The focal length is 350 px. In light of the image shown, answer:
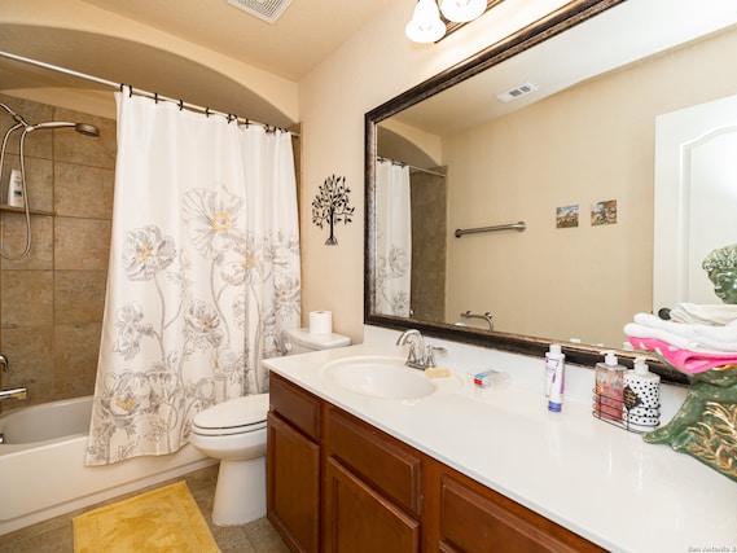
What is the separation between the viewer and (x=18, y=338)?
7.26 ft

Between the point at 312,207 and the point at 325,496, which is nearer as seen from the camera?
the point at 325,496

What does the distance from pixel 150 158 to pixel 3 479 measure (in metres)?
1.61

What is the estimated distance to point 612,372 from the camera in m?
0.85

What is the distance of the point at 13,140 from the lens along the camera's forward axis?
2.19 meters

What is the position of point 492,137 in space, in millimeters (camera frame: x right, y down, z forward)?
(468, -520, 1277)

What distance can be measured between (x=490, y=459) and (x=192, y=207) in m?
1.91

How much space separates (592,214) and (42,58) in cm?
279

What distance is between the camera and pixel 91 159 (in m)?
2.44

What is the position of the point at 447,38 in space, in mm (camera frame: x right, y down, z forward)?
(329, -984, 1416)

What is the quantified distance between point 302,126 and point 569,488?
244cm

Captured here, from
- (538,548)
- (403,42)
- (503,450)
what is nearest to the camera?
(538,548)

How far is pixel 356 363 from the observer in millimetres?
1490

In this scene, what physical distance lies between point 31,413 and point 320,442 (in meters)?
1.98

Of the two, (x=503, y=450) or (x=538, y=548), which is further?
(x=503, y=450)

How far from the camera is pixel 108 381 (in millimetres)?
1751

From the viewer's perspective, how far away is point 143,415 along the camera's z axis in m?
1.86

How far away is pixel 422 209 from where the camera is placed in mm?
1563

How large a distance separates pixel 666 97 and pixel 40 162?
3.18m

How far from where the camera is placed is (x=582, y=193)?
1028mm

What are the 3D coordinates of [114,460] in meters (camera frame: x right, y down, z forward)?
(-1.27, 0.92, 1.80)

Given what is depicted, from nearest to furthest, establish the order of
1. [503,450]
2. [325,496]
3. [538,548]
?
[538,548], [503,450], [325,496]
